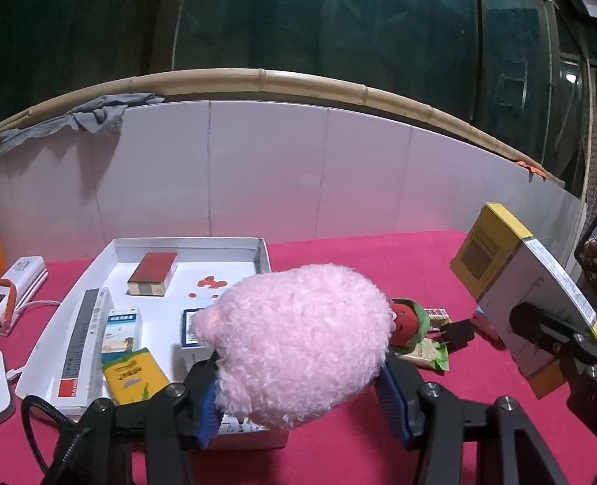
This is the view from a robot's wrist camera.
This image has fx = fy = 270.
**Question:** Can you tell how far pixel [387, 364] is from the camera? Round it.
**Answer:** 0.09 metres

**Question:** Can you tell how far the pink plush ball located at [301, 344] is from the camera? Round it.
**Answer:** 0.08 metres

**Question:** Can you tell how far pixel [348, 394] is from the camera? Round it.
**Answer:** 0.08 metres

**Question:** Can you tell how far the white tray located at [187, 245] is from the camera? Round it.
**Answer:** 0.40 metres

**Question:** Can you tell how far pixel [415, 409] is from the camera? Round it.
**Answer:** 0.06 metres

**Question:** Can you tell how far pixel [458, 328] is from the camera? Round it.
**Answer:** 0.27 metres

